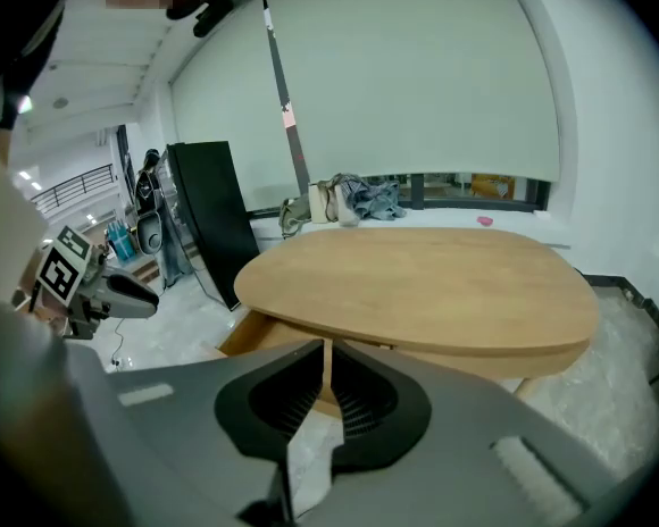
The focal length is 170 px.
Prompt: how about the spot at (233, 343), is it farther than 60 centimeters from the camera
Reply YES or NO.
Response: NO

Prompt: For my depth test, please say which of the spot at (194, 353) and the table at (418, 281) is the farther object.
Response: That would be the spot at (194, 353).

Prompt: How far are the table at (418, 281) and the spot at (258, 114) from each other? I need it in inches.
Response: Approximately 60.5 inches.

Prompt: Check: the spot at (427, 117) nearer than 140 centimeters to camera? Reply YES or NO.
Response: YES

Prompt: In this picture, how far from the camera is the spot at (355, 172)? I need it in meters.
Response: 1.043 meters.

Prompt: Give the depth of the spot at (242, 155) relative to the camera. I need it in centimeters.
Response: 123.2 centimeters, roughly.

